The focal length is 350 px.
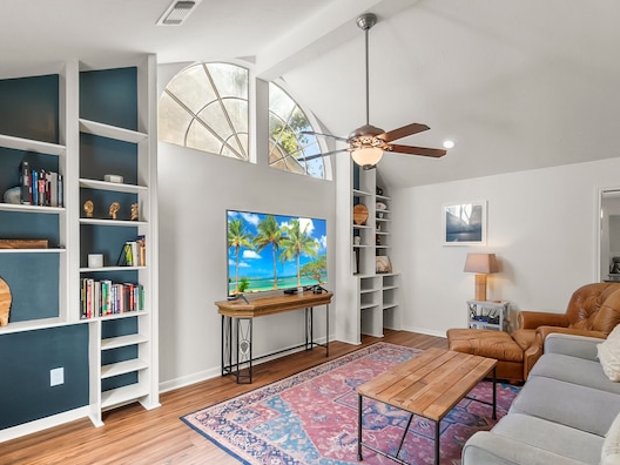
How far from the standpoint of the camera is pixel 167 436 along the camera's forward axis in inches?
98.0

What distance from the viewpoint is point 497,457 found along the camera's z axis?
48.4 inches

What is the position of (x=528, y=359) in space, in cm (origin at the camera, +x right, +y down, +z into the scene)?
(198, 115, 303)

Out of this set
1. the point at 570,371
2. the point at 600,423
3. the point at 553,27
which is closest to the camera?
the point at 600,423

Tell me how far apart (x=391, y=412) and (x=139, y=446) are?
1.81 metres

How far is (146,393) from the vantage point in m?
2.94

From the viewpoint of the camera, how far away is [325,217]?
15.9 feet

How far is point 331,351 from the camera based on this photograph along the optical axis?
4389 millimetres

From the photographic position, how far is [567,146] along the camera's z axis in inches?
152

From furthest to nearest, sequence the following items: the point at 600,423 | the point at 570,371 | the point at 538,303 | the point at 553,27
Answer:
the point at 538,303 > the point at 553,27 > the point at 570,371 > the point at 600,423

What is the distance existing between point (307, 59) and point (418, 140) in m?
1.78

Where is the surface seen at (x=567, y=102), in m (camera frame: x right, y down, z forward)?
(2.60, -1.31, 3.41)

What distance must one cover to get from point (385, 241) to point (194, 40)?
401cm

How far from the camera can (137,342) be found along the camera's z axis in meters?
2.94

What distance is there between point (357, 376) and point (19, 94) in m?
3.65

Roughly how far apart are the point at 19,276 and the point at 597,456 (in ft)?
11.6

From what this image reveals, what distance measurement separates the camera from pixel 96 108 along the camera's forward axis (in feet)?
9.76

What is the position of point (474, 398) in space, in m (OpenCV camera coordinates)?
(1.39, 1.39, 2.83)

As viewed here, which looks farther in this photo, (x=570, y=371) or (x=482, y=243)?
(x=482, y=243)

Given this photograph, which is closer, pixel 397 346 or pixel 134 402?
pixel 134 402

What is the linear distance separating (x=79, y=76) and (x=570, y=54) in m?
4.05

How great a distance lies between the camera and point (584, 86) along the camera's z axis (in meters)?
3.19

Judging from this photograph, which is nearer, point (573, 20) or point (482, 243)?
point (573, 20)
